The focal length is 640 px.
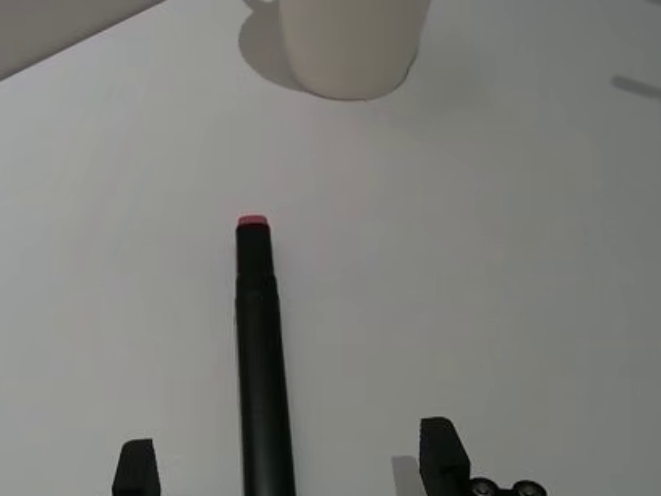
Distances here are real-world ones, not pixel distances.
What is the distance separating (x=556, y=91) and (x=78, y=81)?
230 mm

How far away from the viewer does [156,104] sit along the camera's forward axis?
0.927 feet

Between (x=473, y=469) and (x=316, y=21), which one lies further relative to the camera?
(x=316, y=21)

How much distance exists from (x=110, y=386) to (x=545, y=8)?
1.002 ft

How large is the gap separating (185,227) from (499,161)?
141mm

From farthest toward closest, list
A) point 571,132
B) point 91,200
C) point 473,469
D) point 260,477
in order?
point 571,132 > point 91,200 > point 473,469 > point 260,477

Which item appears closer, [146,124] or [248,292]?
[248,292]

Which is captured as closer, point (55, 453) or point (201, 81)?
point (55, 453)

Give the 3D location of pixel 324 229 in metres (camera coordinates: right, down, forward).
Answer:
(-0.003, -0.007, 0.253)

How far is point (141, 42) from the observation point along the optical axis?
31.1 centimetres

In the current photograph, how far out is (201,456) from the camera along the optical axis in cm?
20.2

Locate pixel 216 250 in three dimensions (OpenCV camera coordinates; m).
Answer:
(-0.044, 0.001, 0.242)

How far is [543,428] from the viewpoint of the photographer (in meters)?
0.22

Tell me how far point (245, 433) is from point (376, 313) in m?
0.07

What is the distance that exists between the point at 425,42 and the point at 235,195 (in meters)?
0.14

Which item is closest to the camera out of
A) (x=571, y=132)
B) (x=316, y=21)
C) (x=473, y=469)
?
(x=473, y=469)

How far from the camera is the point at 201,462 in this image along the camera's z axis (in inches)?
7.93

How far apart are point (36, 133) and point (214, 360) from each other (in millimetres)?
130

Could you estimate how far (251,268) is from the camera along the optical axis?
0.23 metres

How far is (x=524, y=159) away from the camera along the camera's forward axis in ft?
0.96

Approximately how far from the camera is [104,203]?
246mm

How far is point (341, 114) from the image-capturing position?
29.4 centimetres

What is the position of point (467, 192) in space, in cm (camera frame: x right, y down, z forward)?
(5.7, -2.4, 27.6)
